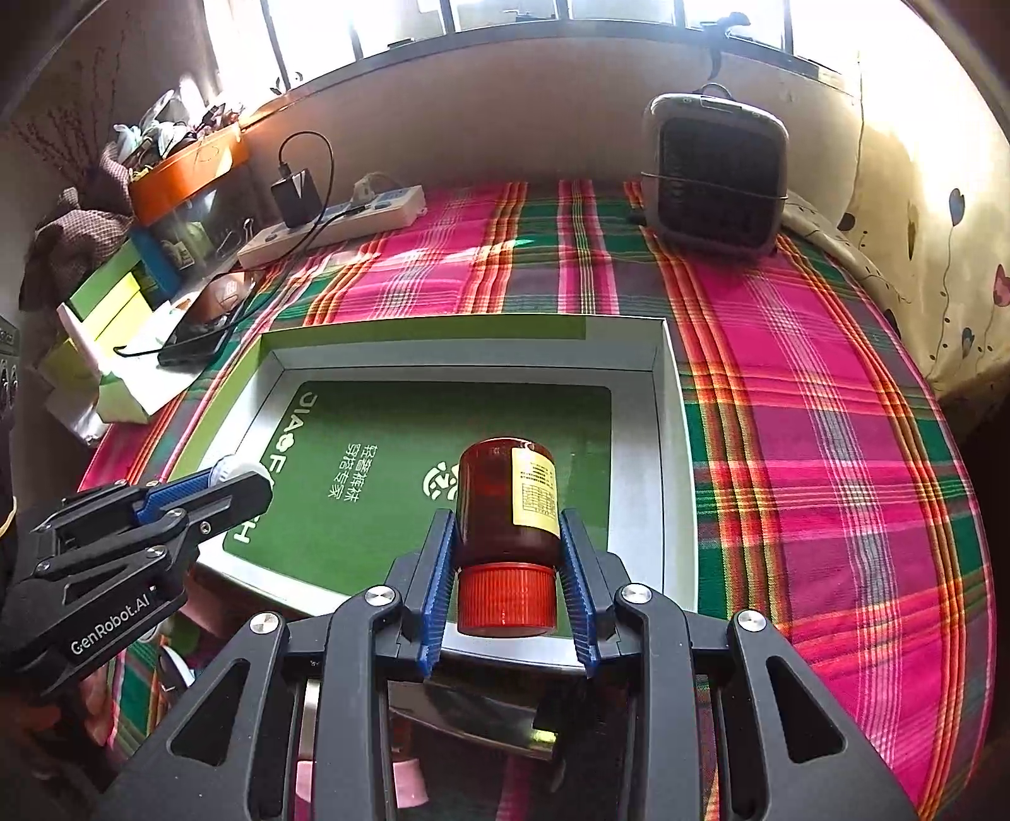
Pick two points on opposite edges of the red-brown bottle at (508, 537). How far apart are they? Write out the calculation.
Physical size ≈ 2.7 cm
Edges: (460, 537), (558, 537)
Size in the image = 558 − 460 = 98 px
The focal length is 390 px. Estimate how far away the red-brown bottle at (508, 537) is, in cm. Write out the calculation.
Distance = focal length × physical size ÷ size in the image = 390 × 2.7 ÷ 98 = 10.7 cm
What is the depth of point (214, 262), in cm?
46.1
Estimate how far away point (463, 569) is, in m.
0.10
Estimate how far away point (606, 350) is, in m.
0.18
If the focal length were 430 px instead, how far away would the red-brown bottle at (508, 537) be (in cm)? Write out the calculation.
Distance = focal length × physical size ÷ size in the image = 430 × 2.7 ÷ 98 = 11.8 cm
